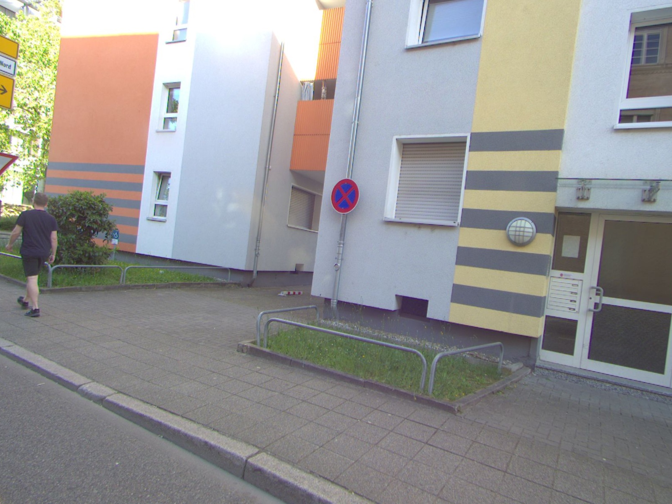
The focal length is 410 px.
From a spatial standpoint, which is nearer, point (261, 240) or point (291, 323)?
point (291, 323)

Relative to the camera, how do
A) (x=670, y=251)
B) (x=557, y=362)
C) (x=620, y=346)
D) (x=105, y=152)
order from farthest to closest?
(x=105, y=152) > (x=670, y=251) > (x=557, y=362) > (x=620, y=346)

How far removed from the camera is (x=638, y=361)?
209 inches

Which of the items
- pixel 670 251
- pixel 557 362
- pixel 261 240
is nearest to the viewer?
pixel 557 362

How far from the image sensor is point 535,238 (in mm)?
5658

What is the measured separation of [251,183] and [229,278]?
268 centimetres

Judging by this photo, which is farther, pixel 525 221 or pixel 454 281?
pixel 454 281

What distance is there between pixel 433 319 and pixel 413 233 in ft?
4.40

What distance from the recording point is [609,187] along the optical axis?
5.32 metres

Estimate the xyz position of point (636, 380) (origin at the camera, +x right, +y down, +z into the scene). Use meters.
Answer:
(3.98, 1.63, 5.33)

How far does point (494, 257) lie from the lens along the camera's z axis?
595cm

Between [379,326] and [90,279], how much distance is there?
639 cm

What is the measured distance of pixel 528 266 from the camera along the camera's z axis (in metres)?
5.68

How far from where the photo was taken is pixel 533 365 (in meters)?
5.74

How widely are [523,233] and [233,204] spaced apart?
866 centimetres

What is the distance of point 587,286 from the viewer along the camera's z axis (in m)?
5.71

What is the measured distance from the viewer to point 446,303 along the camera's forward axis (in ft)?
20.7

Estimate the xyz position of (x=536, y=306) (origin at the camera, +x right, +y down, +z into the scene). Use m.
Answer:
(2.76, 0.72, 5.61)

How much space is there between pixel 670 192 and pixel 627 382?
7.85 ft

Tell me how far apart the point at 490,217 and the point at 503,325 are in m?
1.50

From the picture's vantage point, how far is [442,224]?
20.8 ft

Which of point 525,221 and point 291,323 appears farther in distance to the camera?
point 291,323

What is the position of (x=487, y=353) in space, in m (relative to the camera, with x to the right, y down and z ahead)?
(2.17, 1.39, 5.82)
